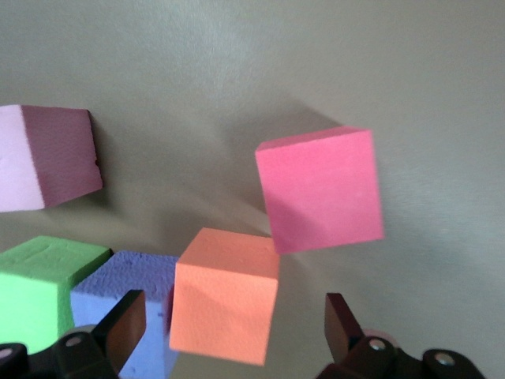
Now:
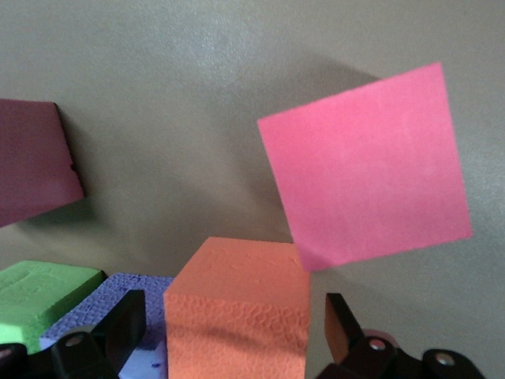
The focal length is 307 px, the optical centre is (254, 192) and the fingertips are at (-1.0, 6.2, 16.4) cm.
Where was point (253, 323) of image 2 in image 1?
[238, 289]
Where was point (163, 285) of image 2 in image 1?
[162, 261]
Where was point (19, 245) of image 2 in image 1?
[39, 222]
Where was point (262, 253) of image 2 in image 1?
[244, 242]
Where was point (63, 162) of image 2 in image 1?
[89, 158]
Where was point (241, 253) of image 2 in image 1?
[229, 241]
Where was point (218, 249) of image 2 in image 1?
[212, 237]
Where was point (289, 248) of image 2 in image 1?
[264, 240]
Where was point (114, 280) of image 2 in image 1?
[120, 256]
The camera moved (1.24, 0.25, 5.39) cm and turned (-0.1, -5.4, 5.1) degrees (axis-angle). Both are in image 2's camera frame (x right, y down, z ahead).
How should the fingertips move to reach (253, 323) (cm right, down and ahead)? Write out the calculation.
In image 1: (238, 289)
Lens distortion: small
Corrected for the turn = (238, 289) rotated by (0.1, 5.4, -5.1) degrees = (276, 288)
Disparity in y = 288 - 323 = -35 px
Pixels from centre = 288 - 192 = 96 px
Depth = (focal length * move down - pixels from centre * move ahead) / disparity = (307 * 0.25 - 96 * 5.39) / (-35) = (76.75 - 517.44) / (-35) = -440.69 / (-35) = 12.6 cm
Right of the camera = (x - centre x) * depth / focal length = (253 - 254) * 12.6 / 307 = 0.0 cm
Down from the camera = (y - centre y) * depth / focal length = (323 - 192) * 12.6 / 307 = 5.4 cm
Offset = (right, down, depth) - fingertips = (0.0, 5.4, 12.6) - (-1.0, 6.2, 16.4) = (1.0, -0.8, -3.8) cm
Is that point where the fingertips would close? maybe
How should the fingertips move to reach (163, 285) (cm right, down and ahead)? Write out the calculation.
In image 1: (162, 261)
Lens distortion: small
Corrected for the turn = (162, 261) rotated by (0.1, 5.4, -5.1) degrees = (199, 265)
Disparity in x = 199 - 163 = 36 px
Pixels from centre = 199 - 254 = -55 px
Depth = (focal length * move right - pixels from centre * move ahead) / disparity = (307 * 1.24 - (-55) * 5.39) / 36 = (380.68 - (-296.45)) / 36 = 677.13 / 36 = 18.8 cm
Right of the camera = (x - centre x) * depth / focal length = (163 - 254) * 18.8 / 307 = -5.6 cm
Down from the camera = (y - centre y) * depth / focal length = (285 - 192) * 18.8 / 307 = 5.7 cm
Offset = (right, down, depth) - fingertips = (-5.6, 5.7, 18.8) - (-1.0, 6.2, 16.4) = (-4.6, -0.5, 2.4) cm
Is that point where the fingertips would close? no
